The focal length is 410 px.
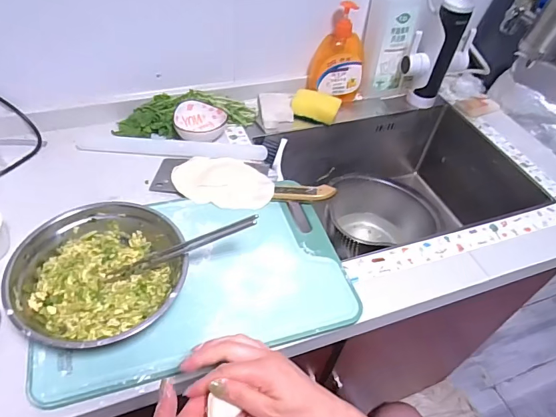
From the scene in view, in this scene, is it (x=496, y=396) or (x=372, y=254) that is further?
(x=496, y=396)

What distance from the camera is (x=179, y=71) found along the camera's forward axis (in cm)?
98.8

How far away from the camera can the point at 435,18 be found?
0.77 meters

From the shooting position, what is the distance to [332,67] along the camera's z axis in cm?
79.2

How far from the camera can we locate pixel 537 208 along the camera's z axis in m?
0.67

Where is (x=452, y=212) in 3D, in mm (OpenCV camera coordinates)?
(388, 9, 909)

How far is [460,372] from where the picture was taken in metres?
1.24

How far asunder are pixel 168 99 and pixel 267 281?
0.41 m

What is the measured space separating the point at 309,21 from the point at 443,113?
0.35 meters

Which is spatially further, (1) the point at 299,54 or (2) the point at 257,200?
(1) the point at 299,54

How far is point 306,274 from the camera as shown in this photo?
1.779 feet

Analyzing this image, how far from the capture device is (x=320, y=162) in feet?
2.87

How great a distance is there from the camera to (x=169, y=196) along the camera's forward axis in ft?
2.07

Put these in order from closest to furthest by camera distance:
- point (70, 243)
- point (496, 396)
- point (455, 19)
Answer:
point (70, 243) < point (455, 19) < point (496, 396)

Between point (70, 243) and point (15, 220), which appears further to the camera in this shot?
point (15, 220)

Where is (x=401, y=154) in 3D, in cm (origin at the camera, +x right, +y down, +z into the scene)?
(29.3, -12.7, 98.0)

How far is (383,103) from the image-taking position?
85.1cm

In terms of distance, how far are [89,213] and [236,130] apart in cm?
32.2

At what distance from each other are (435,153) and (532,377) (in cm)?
87.0

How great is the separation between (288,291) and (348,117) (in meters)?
0.45

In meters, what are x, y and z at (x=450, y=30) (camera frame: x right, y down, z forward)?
(0.304, -0.313, 0.738)

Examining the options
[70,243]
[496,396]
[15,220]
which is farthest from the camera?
[496,396]

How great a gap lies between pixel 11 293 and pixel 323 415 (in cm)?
36.5
